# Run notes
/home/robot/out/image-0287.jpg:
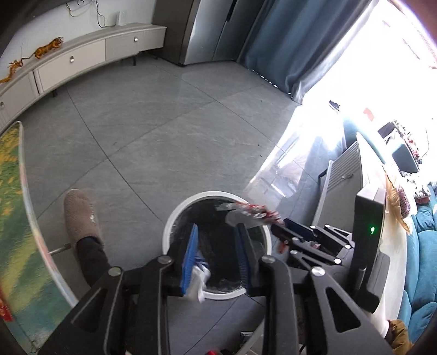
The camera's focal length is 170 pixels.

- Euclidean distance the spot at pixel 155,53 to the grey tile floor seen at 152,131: 1189mm
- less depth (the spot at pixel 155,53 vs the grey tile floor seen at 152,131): the grey tile floor seen at 152,131
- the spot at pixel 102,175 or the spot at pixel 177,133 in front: the spot at pixel 102,175
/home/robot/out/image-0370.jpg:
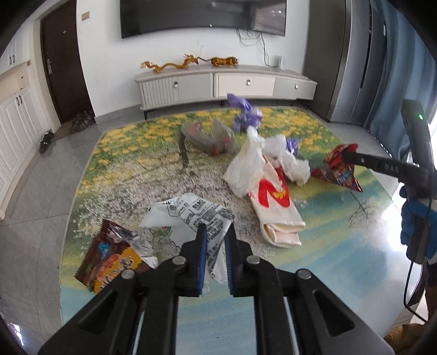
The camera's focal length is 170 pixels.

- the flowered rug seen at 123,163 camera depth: 269mm
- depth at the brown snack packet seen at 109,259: 123mm
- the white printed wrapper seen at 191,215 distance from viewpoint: 132mm
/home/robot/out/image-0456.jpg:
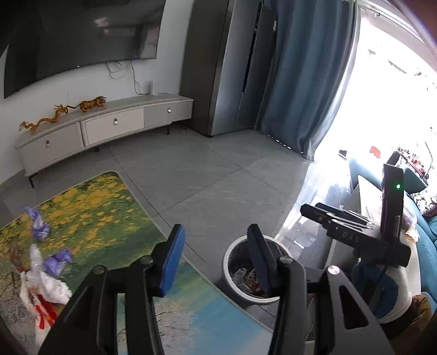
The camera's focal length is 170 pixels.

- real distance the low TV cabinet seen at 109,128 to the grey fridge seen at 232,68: 1269mm
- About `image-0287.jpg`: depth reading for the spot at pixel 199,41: 1075mm
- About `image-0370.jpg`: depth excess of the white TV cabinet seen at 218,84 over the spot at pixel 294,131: 902mm
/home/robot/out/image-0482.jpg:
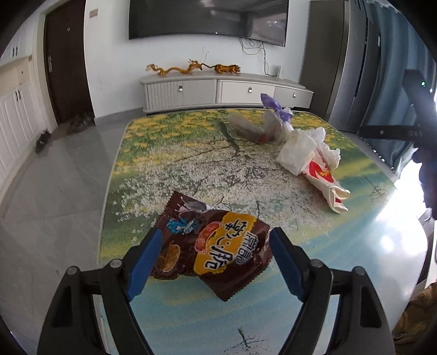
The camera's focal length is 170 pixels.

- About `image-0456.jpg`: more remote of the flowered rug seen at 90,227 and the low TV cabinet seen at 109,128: the low TV cabinet
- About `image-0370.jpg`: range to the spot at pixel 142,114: 1417mm
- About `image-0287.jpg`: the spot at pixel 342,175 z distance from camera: 671mm
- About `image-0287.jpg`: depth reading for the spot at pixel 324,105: 1978mm
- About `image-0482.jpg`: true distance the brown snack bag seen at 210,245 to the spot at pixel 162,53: 1642mm
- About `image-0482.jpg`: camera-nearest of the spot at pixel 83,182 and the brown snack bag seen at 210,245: the brown snack bag seen at 210,245
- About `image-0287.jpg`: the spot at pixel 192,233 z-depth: 103mm
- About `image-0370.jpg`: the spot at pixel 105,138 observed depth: 335mm
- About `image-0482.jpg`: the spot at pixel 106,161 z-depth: 967mm
